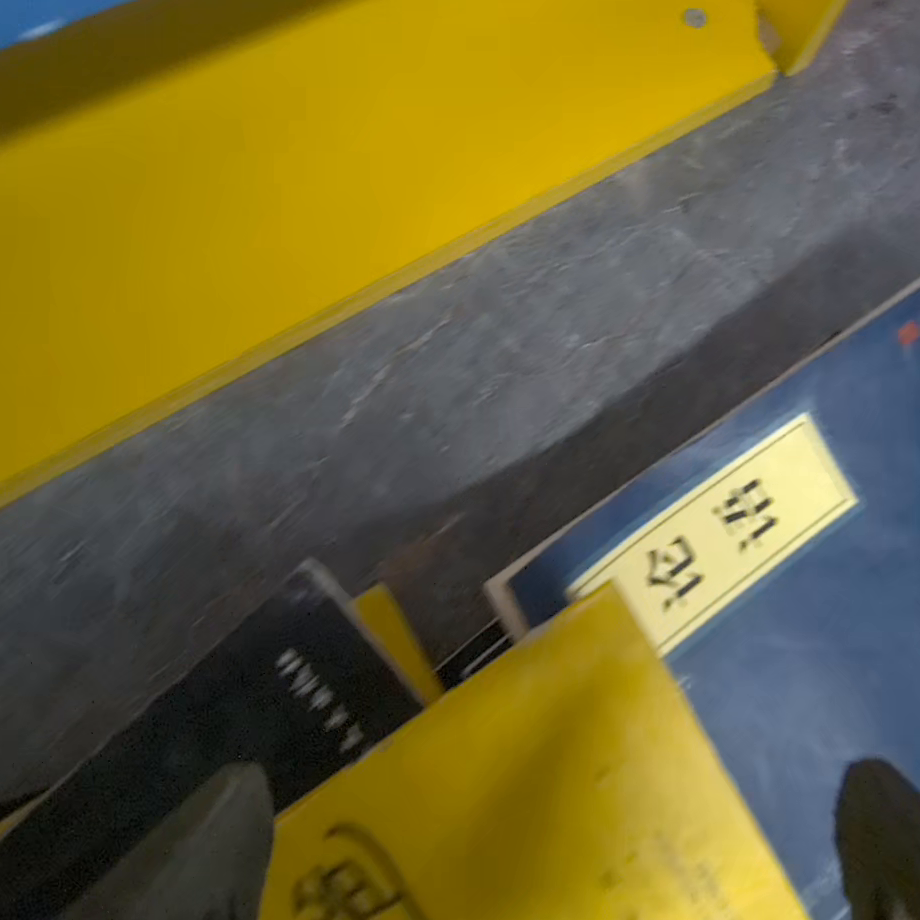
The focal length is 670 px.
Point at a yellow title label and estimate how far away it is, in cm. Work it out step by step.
Pixel: (733, 529)
Edges: (683, 498), (749, 586)
Span in pixels = √((749 - 683)² + (586 - 498)²) = 110 px
True span ≈ 3.2 cm
Distance = focal length · true span / span in pixels = 670 · 3.2 / 110 = 19.5 cm
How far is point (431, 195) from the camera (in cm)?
24.5
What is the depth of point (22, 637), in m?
0.200
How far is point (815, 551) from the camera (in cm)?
20.4
